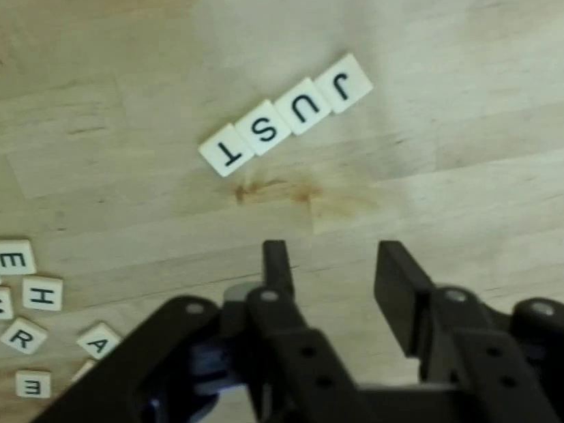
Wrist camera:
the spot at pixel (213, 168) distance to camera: 23 centimetres
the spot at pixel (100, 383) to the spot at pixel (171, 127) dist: 14 centimetres
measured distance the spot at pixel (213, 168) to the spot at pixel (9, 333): 14 centimetres
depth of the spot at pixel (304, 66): 21 centimetres
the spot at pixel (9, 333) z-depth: 25 centimetres
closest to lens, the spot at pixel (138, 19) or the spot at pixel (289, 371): the spot at pixel (289, 371)
